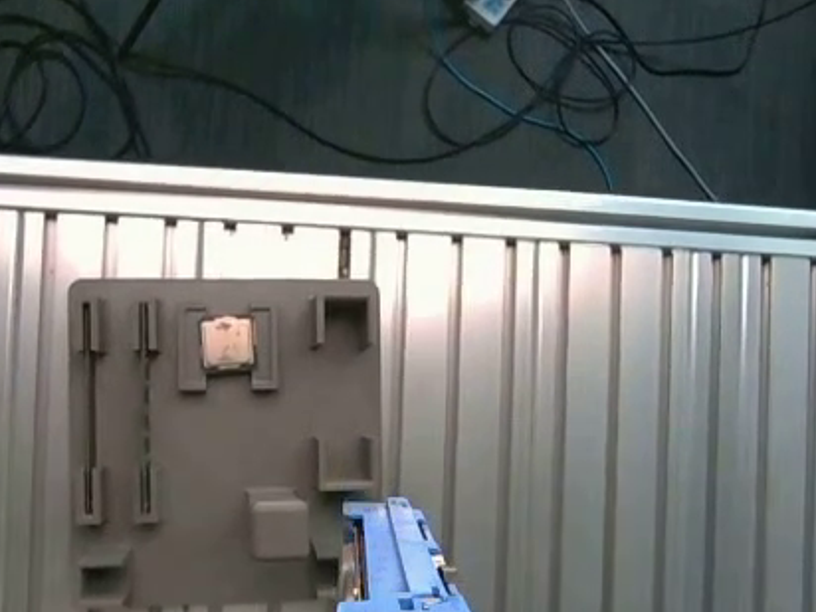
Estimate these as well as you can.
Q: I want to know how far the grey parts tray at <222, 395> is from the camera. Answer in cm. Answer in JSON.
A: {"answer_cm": 52.6}
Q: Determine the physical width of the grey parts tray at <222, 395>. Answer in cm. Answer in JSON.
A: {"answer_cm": 20.2}
